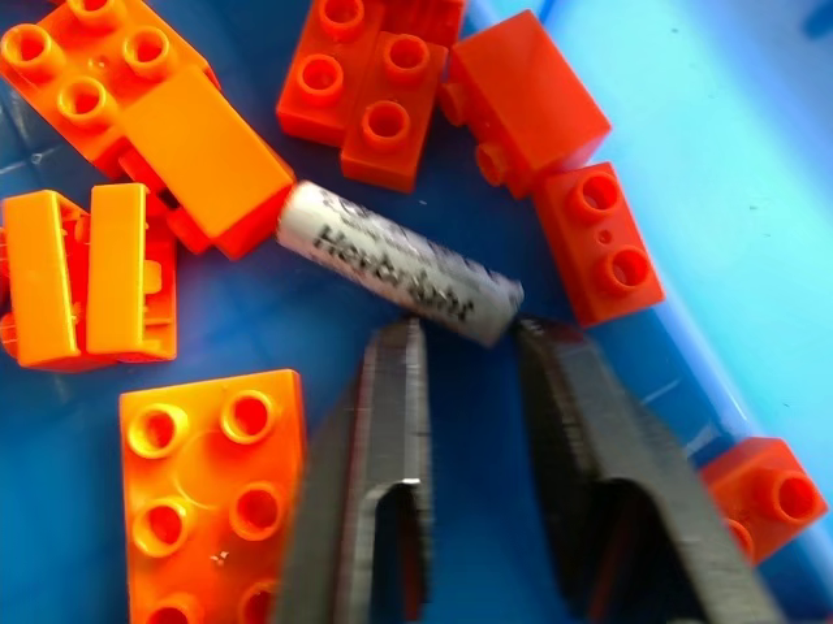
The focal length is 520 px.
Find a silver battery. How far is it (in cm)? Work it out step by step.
Pixel: (411, 272)
Endpoints: (284, 208), (511, 319)
Apparent span = √((511 - 284)² + (319 - 208)²) = 253 px
Actual span ≈ 4.6 cm
Depth = focal length × actual span / apparent span = 520 × 4.6 / 253 = 9.5 cm
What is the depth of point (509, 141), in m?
0.100
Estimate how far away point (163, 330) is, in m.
0.098
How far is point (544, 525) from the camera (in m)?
0.075
